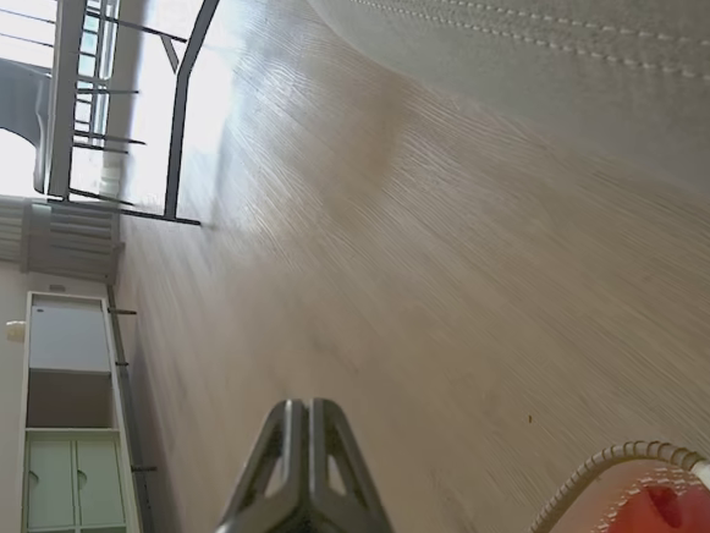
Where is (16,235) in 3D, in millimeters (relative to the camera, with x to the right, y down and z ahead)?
(-1933, -182, 3299)

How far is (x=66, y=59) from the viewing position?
1397 millimetres

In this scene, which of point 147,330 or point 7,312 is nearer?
point 147,330

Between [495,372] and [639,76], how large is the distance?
0.515 metres

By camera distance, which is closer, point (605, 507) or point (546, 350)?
point (605, 507)

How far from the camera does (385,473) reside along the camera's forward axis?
0.848 metres

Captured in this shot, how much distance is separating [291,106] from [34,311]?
1.730 m

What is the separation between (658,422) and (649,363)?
48 millimetres

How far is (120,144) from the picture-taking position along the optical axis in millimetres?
3057

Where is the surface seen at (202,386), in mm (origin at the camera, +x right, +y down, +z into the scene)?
(-437, 344, 1668)

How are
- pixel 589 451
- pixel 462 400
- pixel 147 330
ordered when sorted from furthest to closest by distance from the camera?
pixel 147 330
pixel 462 400
pixel 589 451

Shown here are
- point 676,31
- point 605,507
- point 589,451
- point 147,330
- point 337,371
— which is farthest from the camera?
point 147,330

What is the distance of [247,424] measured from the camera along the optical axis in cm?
133.1

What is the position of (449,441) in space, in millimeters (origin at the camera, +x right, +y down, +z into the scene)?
(114, 215, 732)

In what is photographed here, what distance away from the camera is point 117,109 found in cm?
304.2

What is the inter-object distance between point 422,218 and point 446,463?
0.319 meters

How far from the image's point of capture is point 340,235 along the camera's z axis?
3.348 ft

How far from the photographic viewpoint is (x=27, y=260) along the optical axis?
3188mm

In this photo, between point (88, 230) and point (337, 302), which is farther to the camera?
point (88, 230)

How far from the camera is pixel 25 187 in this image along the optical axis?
3.350 metres

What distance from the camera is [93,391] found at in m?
2.203

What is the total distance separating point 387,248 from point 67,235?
279.8 cm

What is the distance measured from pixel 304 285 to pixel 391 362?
1.073 feet
